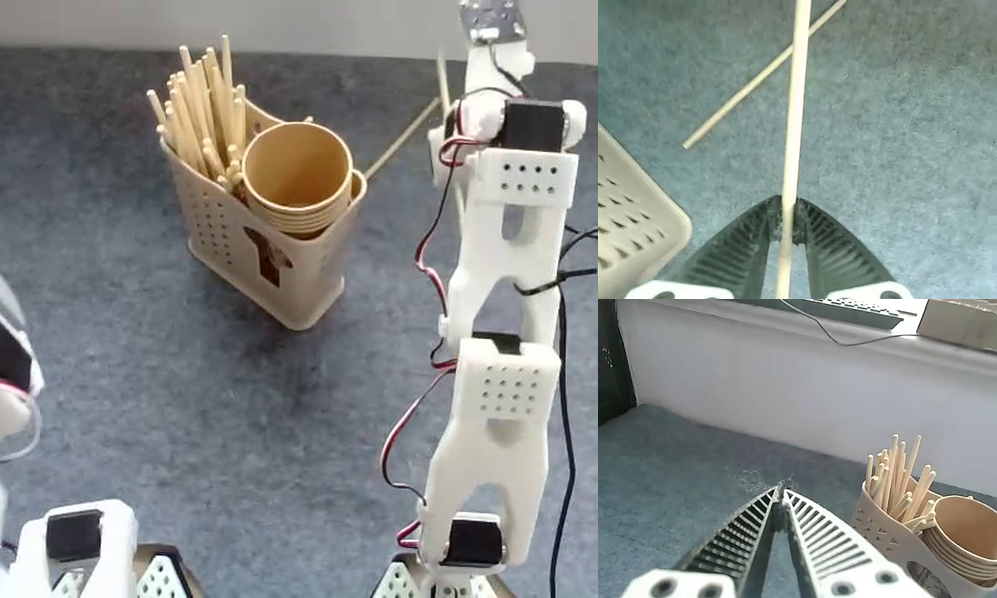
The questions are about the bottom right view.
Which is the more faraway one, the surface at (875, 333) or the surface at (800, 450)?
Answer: the surface at (800, 450)
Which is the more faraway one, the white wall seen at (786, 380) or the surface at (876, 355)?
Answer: the white wall seen at (786, 380)
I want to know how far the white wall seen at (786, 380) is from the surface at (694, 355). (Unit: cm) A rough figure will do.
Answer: 19 centimeters
